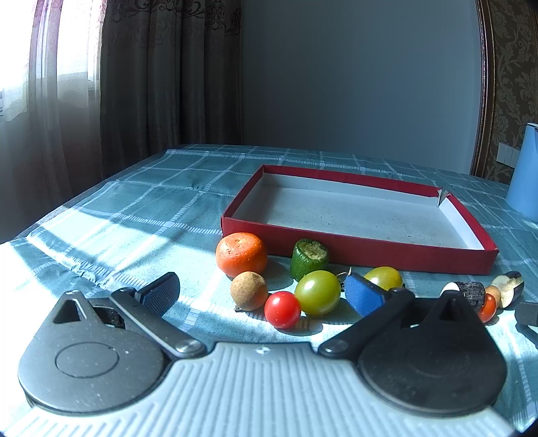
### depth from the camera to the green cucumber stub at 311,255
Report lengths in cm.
Roughly 21 cm from the viewpoint.

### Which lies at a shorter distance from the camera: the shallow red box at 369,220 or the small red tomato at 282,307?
Should be the small red tomato.

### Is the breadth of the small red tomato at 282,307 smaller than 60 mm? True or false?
true

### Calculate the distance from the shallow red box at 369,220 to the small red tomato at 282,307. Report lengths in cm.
roughly 20 cm

